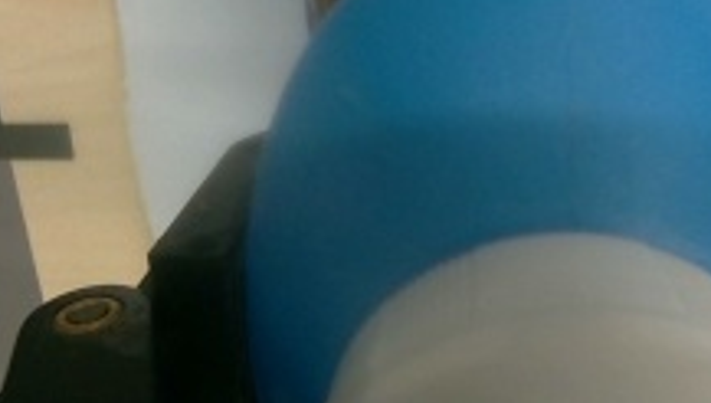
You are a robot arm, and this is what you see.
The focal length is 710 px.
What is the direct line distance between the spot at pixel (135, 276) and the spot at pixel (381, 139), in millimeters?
roughly 399 mm

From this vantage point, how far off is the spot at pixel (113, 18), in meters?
roughly 0.382 m

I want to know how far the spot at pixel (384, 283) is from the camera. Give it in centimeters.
roughly 6.8 cm

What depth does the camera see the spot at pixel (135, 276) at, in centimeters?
roughly 44.3 cm

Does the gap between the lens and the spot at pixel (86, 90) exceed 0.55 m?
no

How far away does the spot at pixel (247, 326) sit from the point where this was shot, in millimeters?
roughly 81 mm

